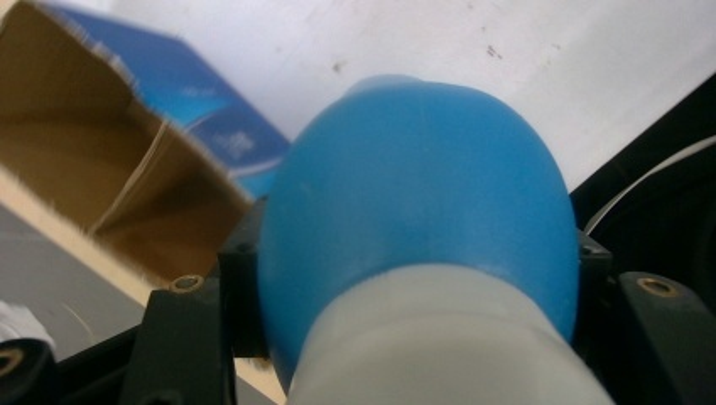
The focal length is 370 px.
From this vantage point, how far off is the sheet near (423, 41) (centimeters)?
Looks like 33.8 cm.

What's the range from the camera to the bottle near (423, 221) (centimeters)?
6.6 cm from the camera.

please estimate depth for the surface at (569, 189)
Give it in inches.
Close to 14.8 in.

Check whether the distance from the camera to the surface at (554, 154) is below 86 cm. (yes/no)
Yes.

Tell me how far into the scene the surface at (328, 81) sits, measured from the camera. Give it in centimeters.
Close to 35.3 cm.

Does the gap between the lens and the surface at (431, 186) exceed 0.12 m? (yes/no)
No.

